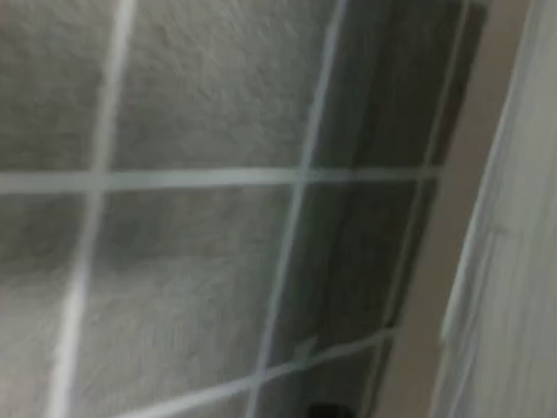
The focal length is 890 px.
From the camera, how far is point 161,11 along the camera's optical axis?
0.12 meters

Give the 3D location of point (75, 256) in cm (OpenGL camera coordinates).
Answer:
(-2.8, -0.7, -12.4)

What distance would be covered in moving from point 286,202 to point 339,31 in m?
0.03

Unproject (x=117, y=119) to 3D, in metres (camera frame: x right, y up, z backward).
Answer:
(-0.022, 0.012, -0.123)

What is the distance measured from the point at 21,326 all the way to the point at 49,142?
0.083 ft

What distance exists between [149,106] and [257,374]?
64mm

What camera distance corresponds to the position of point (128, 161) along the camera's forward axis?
0.13m

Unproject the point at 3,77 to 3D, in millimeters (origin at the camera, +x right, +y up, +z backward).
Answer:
(-33, 16, -107)

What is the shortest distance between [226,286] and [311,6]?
0.162 feet

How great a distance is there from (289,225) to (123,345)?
42mm

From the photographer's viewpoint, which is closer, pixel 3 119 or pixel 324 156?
pixel 3 119

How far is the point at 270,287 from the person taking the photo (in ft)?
0.54

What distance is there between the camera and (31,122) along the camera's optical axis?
11.2 centimetres

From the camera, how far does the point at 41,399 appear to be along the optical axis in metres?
0.13

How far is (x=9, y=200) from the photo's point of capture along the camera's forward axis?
0.11m

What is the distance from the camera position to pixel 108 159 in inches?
4.85

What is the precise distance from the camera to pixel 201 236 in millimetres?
144

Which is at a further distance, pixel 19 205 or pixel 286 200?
pixel 286 200

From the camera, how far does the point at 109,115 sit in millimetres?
122
